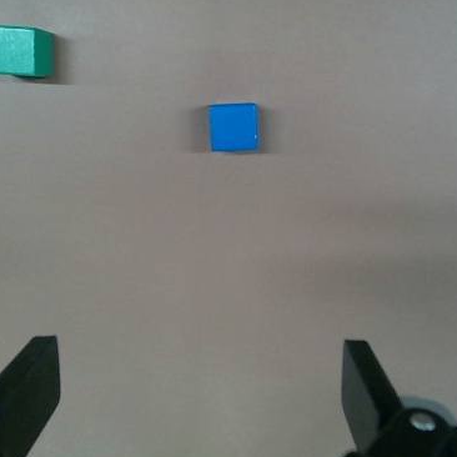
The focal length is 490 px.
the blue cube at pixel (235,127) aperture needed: 5.2 cm
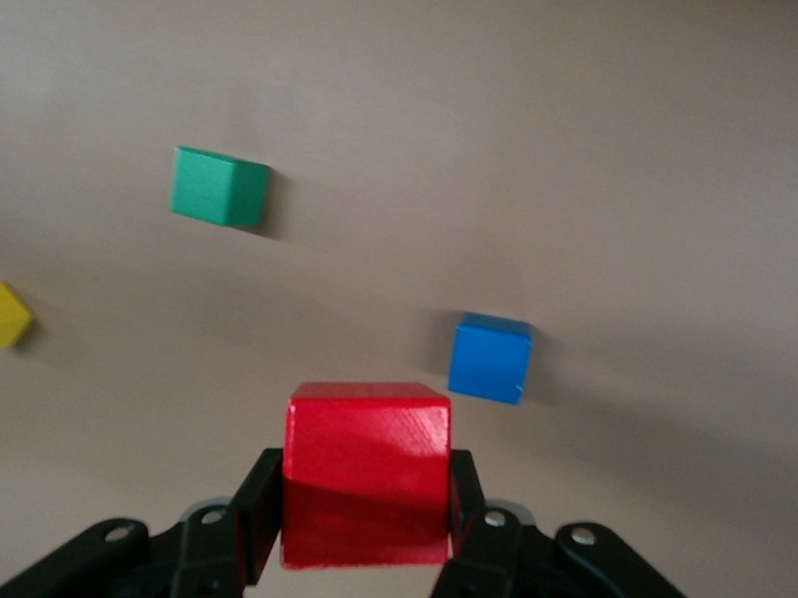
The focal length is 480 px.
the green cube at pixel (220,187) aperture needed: 4.8 cm
